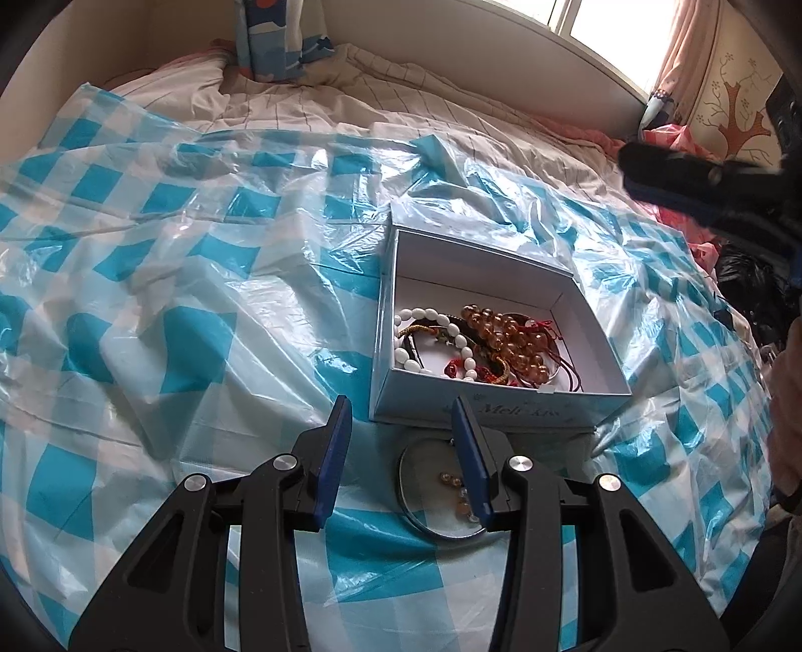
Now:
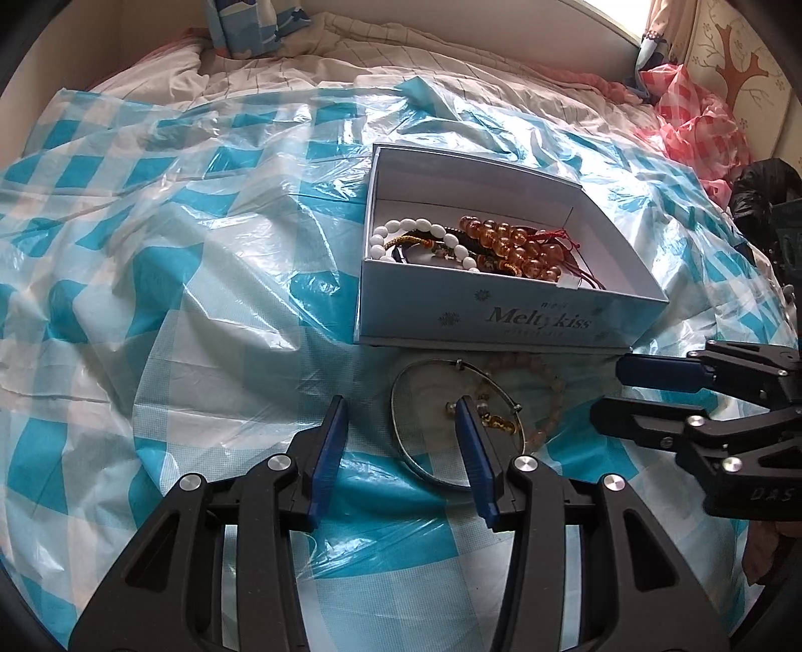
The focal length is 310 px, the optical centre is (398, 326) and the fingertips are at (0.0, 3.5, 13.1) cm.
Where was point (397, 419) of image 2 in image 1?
[402, 481]
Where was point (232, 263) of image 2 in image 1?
[264, 338]
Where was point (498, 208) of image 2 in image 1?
[496, 291]
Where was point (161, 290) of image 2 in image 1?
[198, 356]
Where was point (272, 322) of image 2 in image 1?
[304, 399]
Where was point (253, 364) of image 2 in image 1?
[289, 435]
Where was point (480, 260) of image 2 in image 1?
[476, 349]
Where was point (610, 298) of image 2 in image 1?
[578, 397]
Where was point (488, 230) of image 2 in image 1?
[486, 324]
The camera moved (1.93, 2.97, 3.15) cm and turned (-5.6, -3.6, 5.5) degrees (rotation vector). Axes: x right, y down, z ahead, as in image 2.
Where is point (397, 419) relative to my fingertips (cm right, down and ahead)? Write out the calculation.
In image 1: (402, 481)
Lens distortion: small
Without the rotation = (402, 481) rotated by (5.6, 3.6, -5.5) degrees = (434, 443)
Parallax in x = 434 − 397 = 37 px
Pixels from centre = 434 − 398 = 36 px
Depth = (focal length × move right − pixels from centre × move ahead) ÷ parallax = (310 × 1.93 − 36 × 3.15) ÷ 37 = (598.3 − 113.4) ÷ 37 = 484.9 ÷ 37 = 13.1 cm
Right of the camera = (x − centre x) × depth ÷ focal length = (397 − 398) × 13.1 ÷ 310 = 0.0 cm
Down from the camera = (y − centre y) × depth ÷ focal length = (419 − 326) × 13.1 ÷ 310 = 3.9 cm
Offset = (right, down, depth) − fingertips = (0.0, 3.9, 13.1) − (0.0, 3.5, 13.1) = (0.0, 0.4, 0.0) cm
If I closed now, would that point be between the fingertips? yes
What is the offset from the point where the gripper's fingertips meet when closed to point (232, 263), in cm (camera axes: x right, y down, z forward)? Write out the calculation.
In image 1: (264, 338)
Lens distortion: too large to triangulate
Estimated depth ≈ 13.7 cm
Right of the camera ≈ -8.3 cm
Down from the camera ≈ -3.2 cm
Offset = (right, down, depth) − fingertips = (-8.3, -3.2, 13.7) − (0.0, 3.5, 13.1) = (-8.3, -6.7, 0.6) cm
If I closed now, would that point be between the fingertips? no
